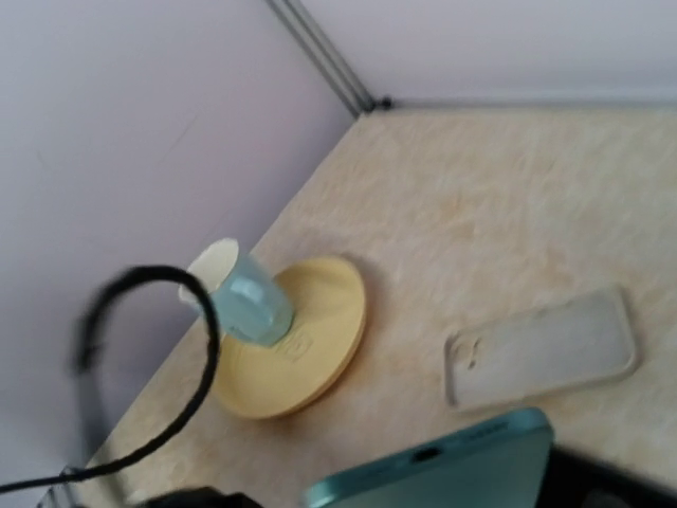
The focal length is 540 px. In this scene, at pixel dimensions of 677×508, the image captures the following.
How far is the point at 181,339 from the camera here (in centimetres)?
79.8

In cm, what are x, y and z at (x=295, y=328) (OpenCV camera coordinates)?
(-4.2, 8.2, 59.2)

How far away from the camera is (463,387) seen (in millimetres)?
424

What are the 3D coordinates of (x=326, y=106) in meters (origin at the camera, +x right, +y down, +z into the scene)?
(-0.012, -0.245, 0.877)

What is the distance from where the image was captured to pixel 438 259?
539 millimetres

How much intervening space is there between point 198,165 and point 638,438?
0.65 metres

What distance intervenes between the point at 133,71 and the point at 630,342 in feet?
2.15

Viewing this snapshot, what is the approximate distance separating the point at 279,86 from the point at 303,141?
0.10 meters

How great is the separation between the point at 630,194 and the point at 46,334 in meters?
0.71

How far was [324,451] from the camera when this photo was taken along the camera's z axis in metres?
0.46

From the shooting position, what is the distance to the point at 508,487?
0.493 ft

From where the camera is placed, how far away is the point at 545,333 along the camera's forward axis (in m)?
0.41

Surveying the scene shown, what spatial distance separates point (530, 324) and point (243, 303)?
273mm

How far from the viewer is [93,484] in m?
0.64

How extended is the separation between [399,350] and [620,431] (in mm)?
213

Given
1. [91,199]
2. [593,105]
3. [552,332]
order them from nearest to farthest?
[552,332]
[593,105]
[91,199]

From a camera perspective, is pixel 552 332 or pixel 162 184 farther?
pixel 162 184

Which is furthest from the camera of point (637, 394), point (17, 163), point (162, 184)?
point (162, 184)

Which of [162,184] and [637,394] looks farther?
[162,184]

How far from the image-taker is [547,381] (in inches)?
15.06

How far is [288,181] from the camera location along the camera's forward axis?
2.817 ft

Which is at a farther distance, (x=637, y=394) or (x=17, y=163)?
(x=17, y=163)

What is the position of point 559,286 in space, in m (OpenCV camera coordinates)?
(0.188, 0.026, 0.430)
